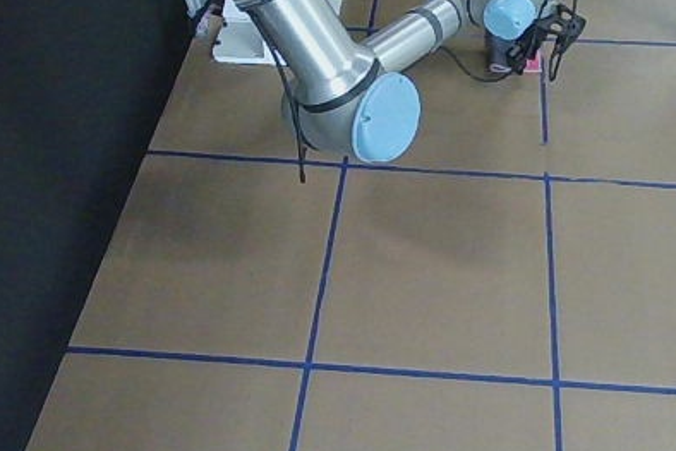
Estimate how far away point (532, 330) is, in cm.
105.8
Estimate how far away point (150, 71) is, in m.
1.467
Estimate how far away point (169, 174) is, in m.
1.232
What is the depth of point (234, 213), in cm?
118.7
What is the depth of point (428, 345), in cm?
103.9
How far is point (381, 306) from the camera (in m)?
1.078
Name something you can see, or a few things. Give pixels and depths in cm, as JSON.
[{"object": "pink towel with grey back", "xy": [536, 64], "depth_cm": 139.7}, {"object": "white base mounting plate", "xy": [234, 40], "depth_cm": 142.4}]
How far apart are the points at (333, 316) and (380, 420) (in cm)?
19.2
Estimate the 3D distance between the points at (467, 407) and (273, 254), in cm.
43.3
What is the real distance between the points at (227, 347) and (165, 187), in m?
0.365
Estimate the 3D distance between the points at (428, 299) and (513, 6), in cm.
51.1
